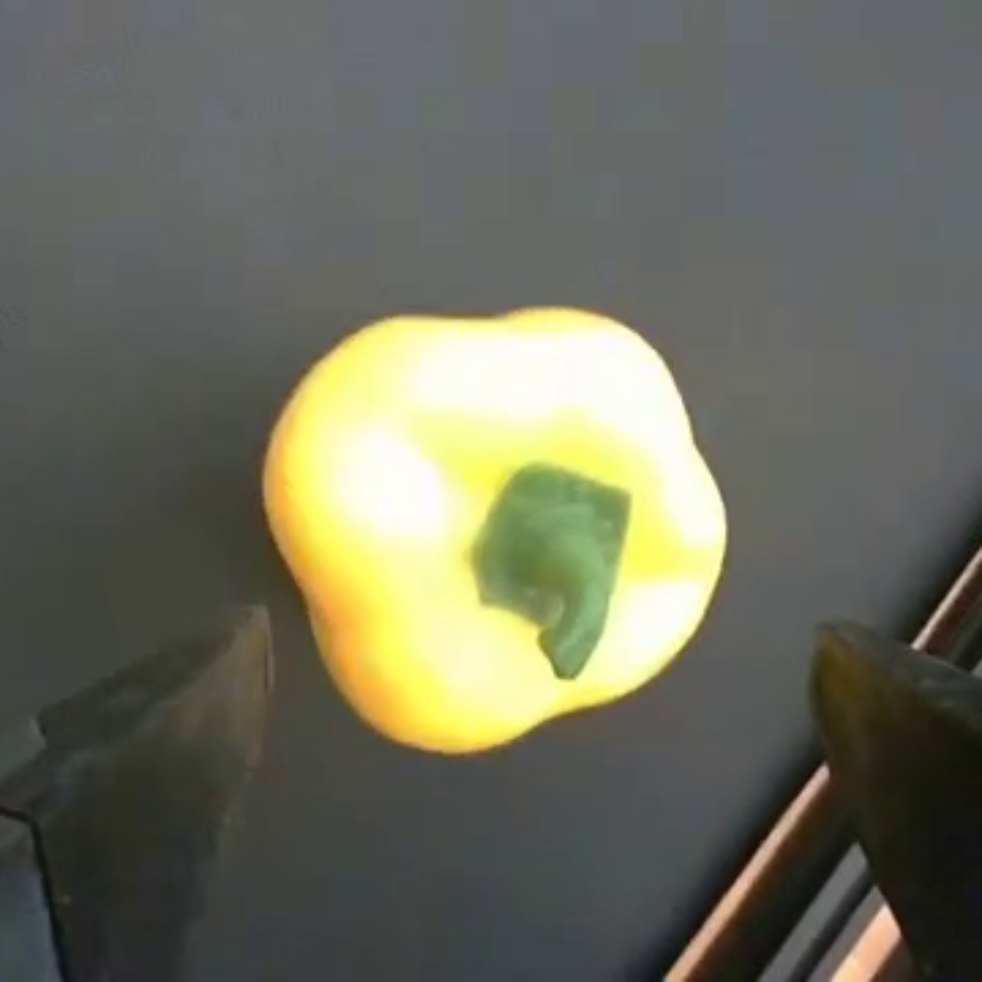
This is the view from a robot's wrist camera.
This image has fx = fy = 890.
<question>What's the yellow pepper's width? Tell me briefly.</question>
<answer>0.067 meters or so.</answer>
